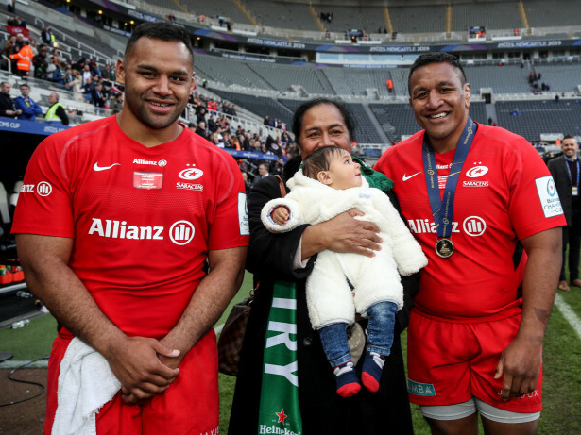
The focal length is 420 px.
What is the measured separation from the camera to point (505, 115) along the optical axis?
1394 inches

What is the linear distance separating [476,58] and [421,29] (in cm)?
659

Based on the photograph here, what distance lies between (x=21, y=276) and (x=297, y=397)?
5.86 metres

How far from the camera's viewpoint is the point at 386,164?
2.14m

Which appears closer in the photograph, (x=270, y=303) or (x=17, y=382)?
(x=270, y=303)

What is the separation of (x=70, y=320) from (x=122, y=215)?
1.36 feet

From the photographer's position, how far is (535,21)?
4314 centimetres

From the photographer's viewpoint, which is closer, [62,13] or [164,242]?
[164,242]

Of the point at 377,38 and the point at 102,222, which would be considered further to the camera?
the point at 377,38

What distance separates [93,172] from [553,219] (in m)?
1.83

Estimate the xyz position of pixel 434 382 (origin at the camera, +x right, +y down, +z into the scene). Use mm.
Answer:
(653, 752, 1899)

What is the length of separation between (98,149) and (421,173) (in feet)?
4.64

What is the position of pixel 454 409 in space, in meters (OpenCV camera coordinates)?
(0.74, 0.87, 1.88)

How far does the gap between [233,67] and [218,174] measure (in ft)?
131

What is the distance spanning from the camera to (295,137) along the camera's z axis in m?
2.27

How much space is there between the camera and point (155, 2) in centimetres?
3663

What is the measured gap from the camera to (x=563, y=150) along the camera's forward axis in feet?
19.3

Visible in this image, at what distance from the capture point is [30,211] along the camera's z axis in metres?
1.51

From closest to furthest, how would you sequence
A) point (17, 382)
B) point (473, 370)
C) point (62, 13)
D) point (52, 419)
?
point (52, 419) → point (473, 370) → point (17, 382) → point (62, 13)

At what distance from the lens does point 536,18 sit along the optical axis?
43.1m

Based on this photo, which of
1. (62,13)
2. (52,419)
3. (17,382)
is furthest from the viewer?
(62,13)

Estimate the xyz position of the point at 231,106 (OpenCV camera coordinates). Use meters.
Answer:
(-3.65, -6.95, 26.12)

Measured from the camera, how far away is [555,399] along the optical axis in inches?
118
